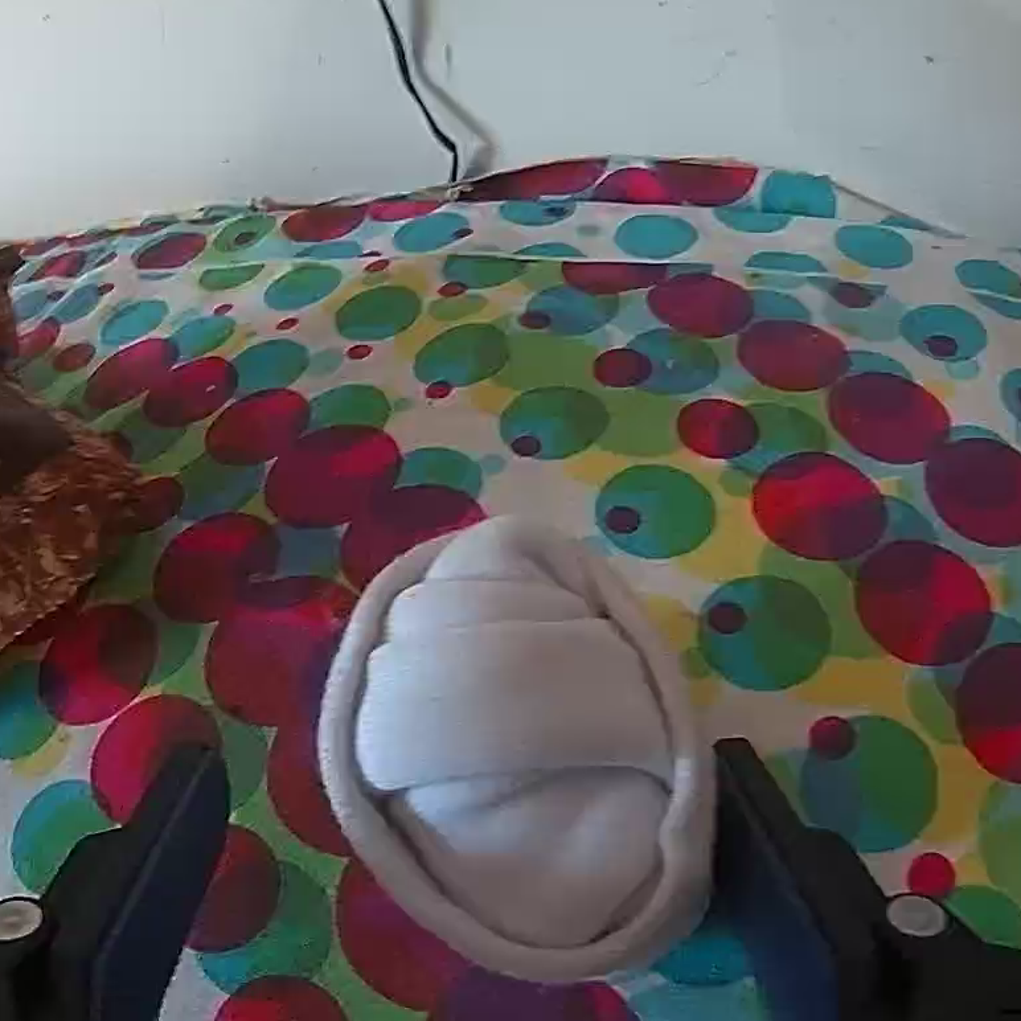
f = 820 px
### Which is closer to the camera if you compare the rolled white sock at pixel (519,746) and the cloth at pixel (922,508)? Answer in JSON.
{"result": "rolled white sock"}

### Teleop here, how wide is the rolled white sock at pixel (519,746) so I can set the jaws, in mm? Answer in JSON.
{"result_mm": 51}

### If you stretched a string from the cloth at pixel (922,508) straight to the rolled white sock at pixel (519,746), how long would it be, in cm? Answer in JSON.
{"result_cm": 10.7}

